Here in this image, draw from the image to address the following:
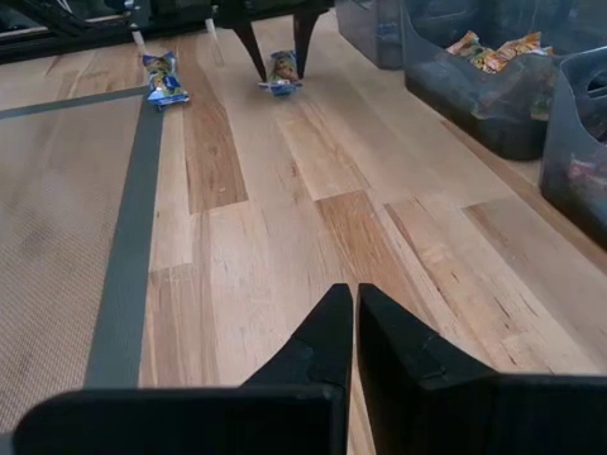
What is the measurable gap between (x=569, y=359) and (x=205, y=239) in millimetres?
218

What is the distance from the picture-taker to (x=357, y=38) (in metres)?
0.502

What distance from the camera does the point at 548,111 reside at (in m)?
0.270

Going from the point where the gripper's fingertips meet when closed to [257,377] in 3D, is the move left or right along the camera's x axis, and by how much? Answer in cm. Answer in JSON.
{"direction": "left", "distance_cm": 2.0}

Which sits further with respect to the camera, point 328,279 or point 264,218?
point 264,218

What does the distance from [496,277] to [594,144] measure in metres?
0.092

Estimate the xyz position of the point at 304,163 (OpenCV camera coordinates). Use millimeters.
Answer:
(1, -52, 333)

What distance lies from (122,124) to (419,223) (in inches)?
12.45

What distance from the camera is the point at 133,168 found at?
0.353 metres

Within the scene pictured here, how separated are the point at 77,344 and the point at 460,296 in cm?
21.0

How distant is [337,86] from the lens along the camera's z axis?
0.437 meters

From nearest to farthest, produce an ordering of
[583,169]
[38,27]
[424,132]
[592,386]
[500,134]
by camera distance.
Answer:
[592,386], [583,169], [500,134], [424,132], [38,27]

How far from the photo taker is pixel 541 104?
268 mm

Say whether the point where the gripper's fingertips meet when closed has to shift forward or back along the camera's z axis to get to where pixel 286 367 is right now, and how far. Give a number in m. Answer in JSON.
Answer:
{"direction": "back", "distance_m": 0.047}

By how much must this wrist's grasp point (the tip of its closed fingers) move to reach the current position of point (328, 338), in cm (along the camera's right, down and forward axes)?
(-0.9, 0.1, -3.7)

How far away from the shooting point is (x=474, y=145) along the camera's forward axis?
0.328 metres

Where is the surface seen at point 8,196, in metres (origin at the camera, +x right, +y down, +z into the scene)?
(-0.243, -0.025, 0.340)

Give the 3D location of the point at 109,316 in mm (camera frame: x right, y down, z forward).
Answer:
(-111, 51, 236)

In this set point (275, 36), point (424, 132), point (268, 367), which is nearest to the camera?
point (268, 367)

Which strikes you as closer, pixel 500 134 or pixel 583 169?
pixel 583 169

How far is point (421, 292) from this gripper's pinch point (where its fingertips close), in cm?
13.0

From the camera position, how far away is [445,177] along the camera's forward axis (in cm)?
30.2

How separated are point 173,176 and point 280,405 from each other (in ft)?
1.066

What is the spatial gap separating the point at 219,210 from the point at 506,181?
208 mm

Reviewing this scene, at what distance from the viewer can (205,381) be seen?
7.85 inches

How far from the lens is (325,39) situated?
21.86 inches

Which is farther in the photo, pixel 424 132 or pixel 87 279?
pixel 424 132
